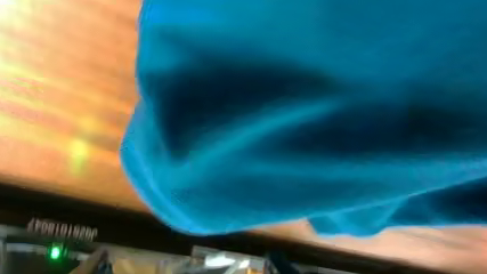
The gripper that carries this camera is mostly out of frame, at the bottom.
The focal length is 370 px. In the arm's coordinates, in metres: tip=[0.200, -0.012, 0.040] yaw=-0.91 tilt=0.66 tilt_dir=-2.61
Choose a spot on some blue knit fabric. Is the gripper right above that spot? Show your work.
Blue knit fabric: at (345, 63)
Going straight down, the gripper lands at: (203, 103)
Offset right in the picture ≈ 0.037 m
Offset up in the picture ≈ 0.022 m
Picture right, in the arm's axes = (cos(yaw), sin(yaw)) = (cos(-0.91), sin(-0.91)) = (0.614, -0.790)
Picture up, in the arm's axes = (-sin(yaw), cos(yaw)) = (0.790, 0.614)
Move = offset right × picture right + offset up × picture up = 0.037 × (0.614, -0.790) + 0.022 × (0.790, 0.614) = (0.040, -0.016) m
New position = tip + move = (0.200, -0.012) + (0.040, -0.016) = (0.240, -0.028) m
Length of the move = √(0.040² + (-0.016)²) = 0.043 m
Lined up (within 0.02 m)? 0.043 ≥ 0.02, so no
